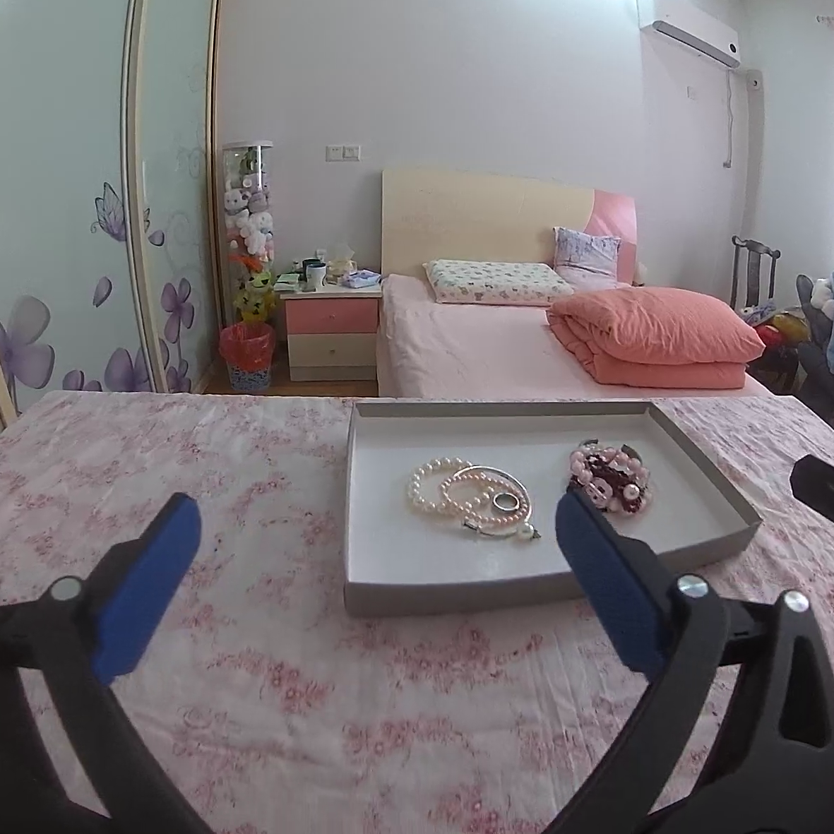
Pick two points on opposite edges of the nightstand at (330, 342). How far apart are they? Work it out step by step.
Actual size ≈ 46.4 cm
Endpoints: (330, 285), (331, 380)
Size in pixels = √((331 − 330)² + (380 − 285)²) = 95 px
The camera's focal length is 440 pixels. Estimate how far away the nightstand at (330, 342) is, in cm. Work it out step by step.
Depth = focal length × actual size ÷ size in pixels = 440 × 46.4 ÷ 95 = 214.9 cm
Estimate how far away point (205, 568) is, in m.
0.257
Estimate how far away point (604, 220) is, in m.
2.106
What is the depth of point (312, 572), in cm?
26.4
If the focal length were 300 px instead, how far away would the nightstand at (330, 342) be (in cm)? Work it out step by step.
Depth = focal length × actual size ÷ size in pixels = 300 × 46.4 ÷ 95 = 146.5 cm
